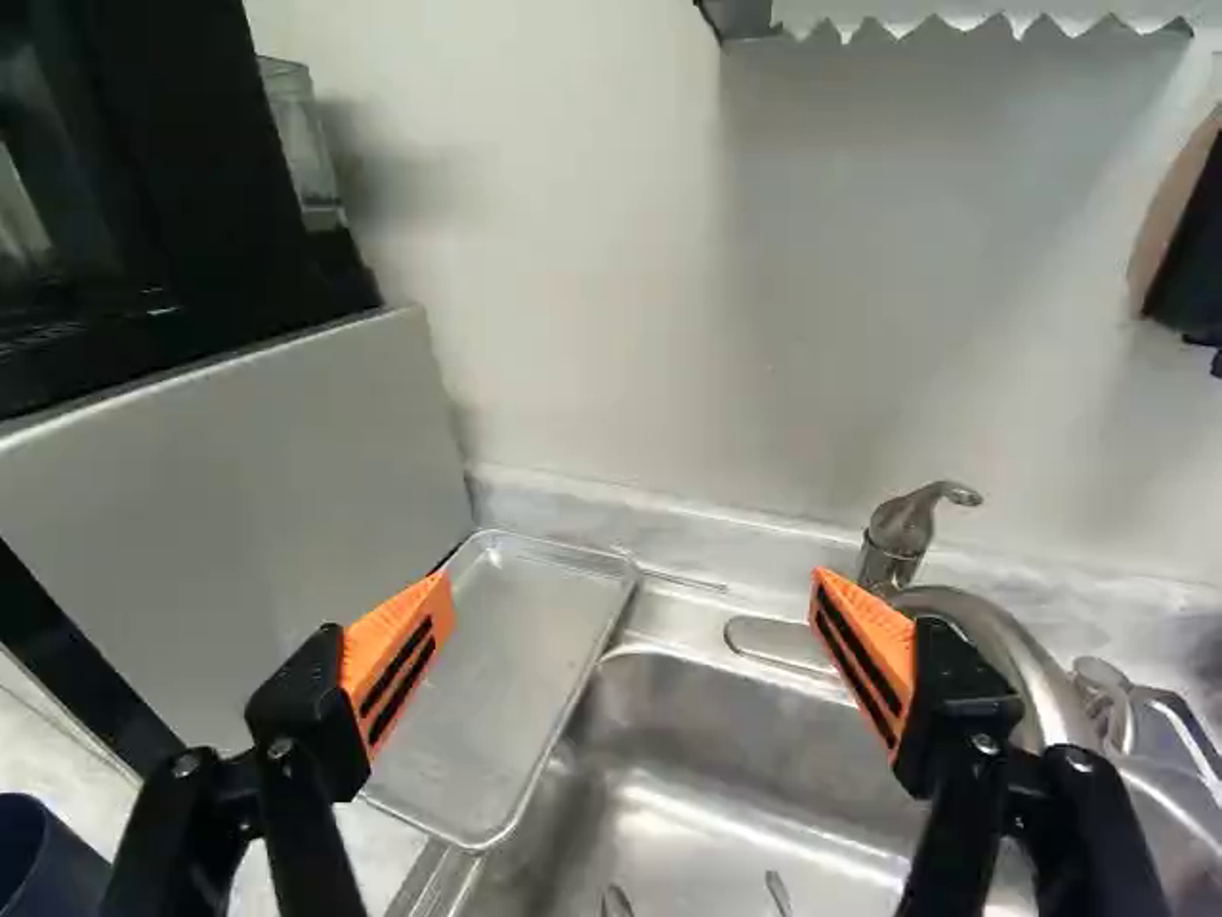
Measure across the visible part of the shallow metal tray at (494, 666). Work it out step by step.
Physical size ≈ 32.3 cm
Endpoints: (416, 824), (557, 542)
Size in the image = √((557 − 416)² + (824 − 542)²) = 315 px
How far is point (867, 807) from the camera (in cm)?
47.7
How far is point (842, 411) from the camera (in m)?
0.459
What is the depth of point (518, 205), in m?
0.456
